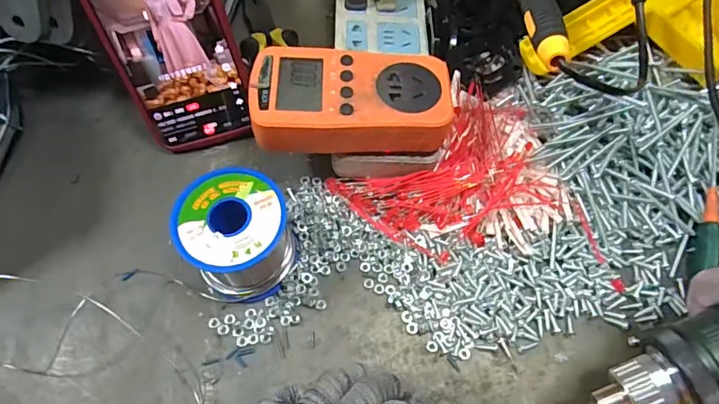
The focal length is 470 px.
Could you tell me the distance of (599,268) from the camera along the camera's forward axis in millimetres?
319

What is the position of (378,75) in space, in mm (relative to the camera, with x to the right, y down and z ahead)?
(12, -83, 309)

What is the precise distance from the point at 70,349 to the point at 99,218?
9.7cm

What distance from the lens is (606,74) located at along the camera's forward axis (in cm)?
36.9

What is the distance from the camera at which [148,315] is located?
1.030 ft

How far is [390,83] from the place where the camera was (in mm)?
307

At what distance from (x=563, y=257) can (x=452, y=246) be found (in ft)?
0.252

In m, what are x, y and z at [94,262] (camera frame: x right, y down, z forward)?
(-0.188, 0.043, 0.334)

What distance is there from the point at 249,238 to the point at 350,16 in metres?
0.217

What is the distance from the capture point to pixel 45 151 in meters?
0.374

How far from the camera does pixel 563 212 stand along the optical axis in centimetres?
32.7

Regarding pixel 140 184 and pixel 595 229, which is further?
pixel 140 184

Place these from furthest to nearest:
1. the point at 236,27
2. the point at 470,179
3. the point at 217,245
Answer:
the point at 236,27 > the point at 470,179 > the point at 217,245

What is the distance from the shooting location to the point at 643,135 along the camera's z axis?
33.7cm

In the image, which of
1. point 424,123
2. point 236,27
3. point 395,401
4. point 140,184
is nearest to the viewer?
point 395,401

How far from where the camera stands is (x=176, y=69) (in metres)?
0.334

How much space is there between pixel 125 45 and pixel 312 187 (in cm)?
15.9

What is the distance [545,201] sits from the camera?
0.327m

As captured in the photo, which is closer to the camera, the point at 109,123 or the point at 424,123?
the point at 424,123

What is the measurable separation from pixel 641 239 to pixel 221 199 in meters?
0.286

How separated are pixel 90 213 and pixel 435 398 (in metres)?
0.281

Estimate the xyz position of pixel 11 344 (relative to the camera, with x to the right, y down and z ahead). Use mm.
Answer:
(-223, 91, 301)

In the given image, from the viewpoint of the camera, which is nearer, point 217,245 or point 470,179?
point 217,245
